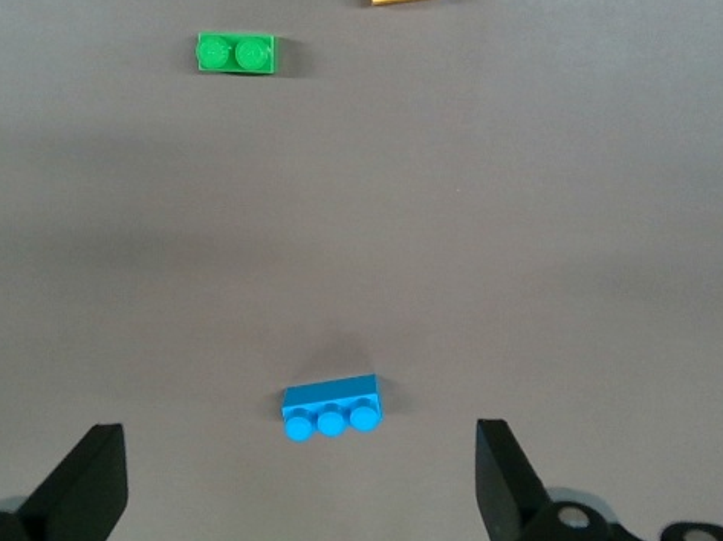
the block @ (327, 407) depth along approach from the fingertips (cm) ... 40.7
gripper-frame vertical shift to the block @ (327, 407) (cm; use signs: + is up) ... -17.1
